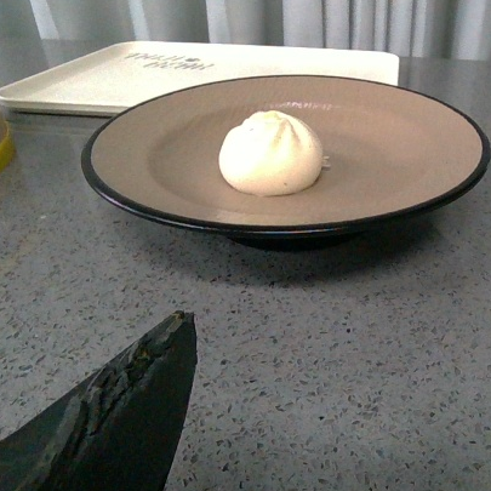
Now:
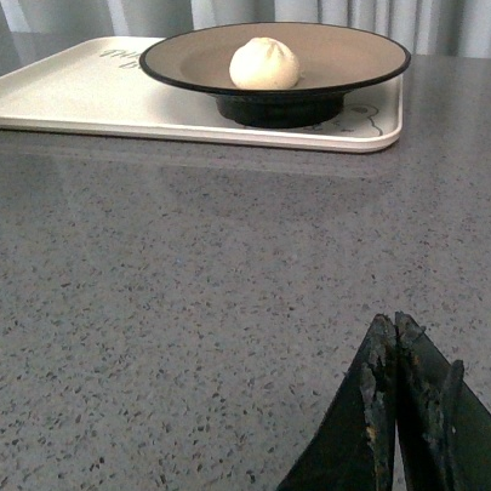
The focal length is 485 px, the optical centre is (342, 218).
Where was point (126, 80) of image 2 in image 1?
[150, 77]
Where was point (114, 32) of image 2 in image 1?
[137, 36]
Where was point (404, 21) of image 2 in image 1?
[401, 25]
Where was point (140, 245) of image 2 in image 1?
hidden
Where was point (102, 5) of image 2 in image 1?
[126, 12]
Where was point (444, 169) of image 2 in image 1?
hidden
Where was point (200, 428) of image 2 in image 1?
[233, 312]
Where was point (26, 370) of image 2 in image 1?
[93, 277]
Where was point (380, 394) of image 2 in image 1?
on the gripper
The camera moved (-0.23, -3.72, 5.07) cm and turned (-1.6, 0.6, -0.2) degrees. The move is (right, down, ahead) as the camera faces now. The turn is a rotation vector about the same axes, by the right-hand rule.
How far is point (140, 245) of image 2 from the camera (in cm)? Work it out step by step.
Match in image 1: hidden, so can't triangulate
Estimated depth ≈ 26.0 cm
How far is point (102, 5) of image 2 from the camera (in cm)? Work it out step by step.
Match in image 1: (126, 12)
Lens distortion: small
With the camera's turn undone = (126, 12) rotated by (1.6, -0.6, 0.2) degrees = (118, -6)
Disparity in x = 118 - 102 = 16 px
Pixels from centre = 118 - 342 = -224 px
Depth = (focal length · move right - pixels from centre · move ahead) / disparity = (485 · (-0.23) - (-224) · 5.07) / 16 = (-111.55 - (-1135.68)) / 16 = 1024.13 / 16 = 64.0 cm
